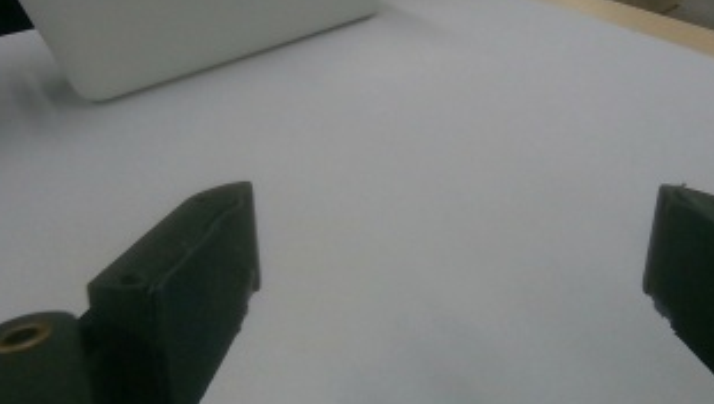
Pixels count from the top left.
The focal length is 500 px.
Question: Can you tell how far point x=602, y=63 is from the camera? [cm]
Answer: About 36.1 centimeters.

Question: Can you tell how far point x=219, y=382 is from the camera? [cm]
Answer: About 20.9 centimeters.

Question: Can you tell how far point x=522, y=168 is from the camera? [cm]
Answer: About 28.2 centimeters.

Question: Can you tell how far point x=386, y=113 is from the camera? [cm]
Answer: About 33.9 centimeters.

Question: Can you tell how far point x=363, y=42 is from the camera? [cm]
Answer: About 42.4 centimeters.

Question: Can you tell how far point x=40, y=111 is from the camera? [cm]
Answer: About 38.8 centimeters.

